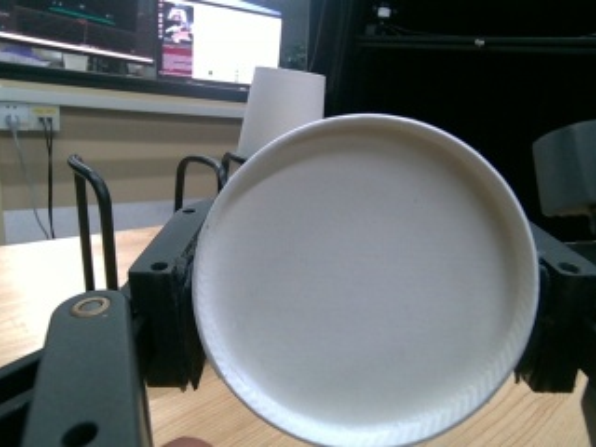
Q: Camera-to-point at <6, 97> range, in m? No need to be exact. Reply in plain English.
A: It's roughly 1.2 meters from the lens.
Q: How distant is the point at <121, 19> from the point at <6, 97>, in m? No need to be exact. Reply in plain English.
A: About 0.7 meters, straight-line.
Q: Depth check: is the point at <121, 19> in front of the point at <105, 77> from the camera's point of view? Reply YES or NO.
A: NO
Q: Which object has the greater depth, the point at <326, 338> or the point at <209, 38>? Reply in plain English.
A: The point at <209, 38> is deeper.
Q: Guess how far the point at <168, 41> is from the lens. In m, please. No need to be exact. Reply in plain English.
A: It's 1.9 meters away.
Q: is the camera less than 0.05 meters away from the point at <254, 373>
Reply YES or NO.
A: NO
